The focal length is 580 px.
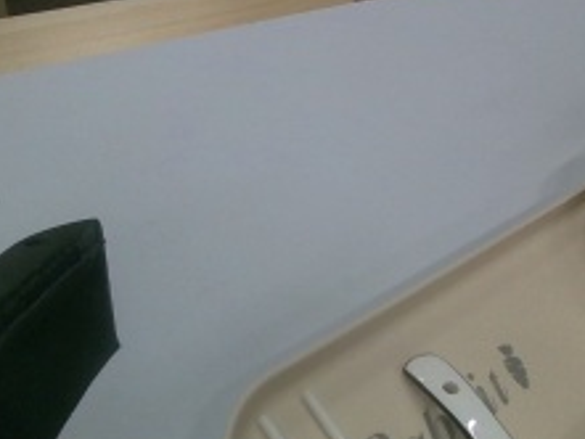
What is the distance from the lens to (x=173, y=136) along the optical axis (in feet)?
1.02

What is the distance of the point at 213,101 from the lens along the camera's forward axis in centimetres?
33.8

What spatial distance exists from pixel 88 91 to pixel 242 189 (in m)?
0.11

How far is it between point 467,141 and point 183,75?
0.584 ft

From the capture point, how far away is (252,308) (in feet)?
0.80

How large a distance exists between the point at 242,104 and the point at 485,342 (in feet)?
0.63

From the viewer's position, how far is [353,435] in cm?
20.7

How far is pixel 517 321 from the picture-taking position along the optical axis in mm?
251

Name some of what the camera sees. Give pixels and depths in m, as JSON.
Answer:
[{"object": "spoon", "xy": [472, 413], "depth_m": 0.215}]

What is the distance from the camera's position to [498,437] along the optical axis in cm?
21.1

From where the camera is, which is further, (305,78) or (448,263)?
(305,78)

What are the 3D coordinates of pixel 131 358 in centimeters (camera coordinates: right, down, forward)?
(-6.1, 5.3, 22.2)

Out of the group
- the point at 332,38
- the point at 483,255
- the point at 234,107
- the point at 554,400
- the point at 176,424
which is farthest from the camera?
the point at 332,38

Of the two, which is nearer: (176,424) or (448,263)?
(176,424)

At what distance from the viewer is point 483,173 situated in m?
0.33

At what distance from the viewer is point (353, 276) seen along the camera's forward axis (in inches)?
10.38

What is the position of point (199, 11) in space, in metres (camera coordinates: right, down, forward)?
(-0.073, -0.164, 0.453)

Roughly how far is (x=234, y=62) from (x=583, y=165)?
0.23m
